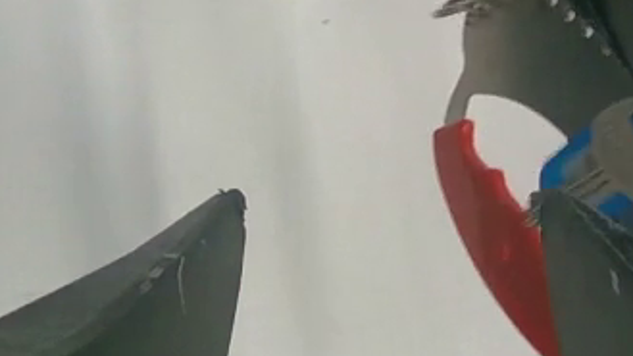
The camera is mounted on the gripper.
From the camera's view, can you rule out the key near column 630, row 152 being to the right of the red tag near column 489, row 228?
A) yes
B) no
-> B
Where would you grab the red tag near column 489, row 228, its left or right side, to pull it in toward the middle of the image?
A) right
B) left
-> B
To get the key near column 630, row 152 out of the picture by the longest sideways route, do I slide it left or right?
A) left
B) right
-> A
